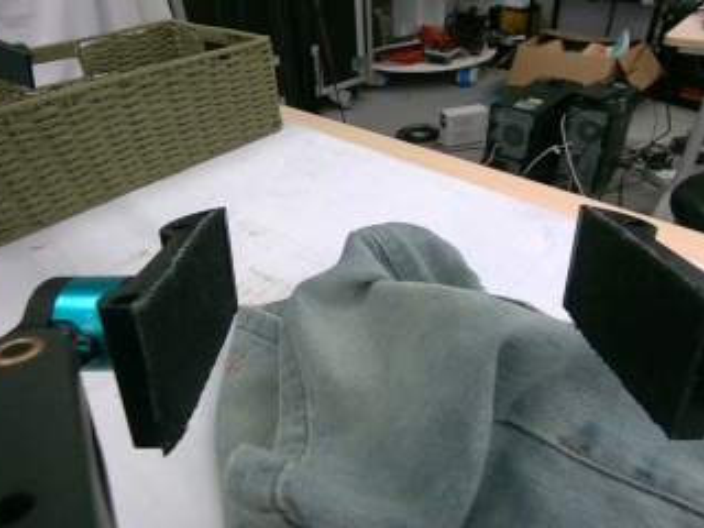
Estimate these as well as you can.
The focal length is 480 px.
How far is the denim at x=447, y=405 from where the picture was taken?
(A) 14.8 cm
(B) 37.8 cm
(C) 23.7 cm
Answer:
A
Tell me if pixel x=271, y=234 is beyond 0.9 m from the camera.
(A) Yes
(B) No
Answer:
B
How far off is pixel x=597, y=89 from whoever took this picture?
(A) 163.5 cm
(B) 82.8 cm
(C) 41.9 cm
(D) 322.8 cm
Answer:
A
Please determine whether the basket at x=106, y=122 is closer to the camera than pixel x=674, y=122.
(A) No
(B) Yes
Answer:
B
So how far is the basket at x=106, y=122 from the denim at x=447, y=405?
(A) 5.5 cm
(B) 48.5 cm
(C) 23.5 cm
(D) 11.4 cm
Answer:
B
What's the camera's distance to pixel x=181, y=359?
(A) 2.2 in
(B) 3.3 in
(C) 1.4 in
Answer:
B
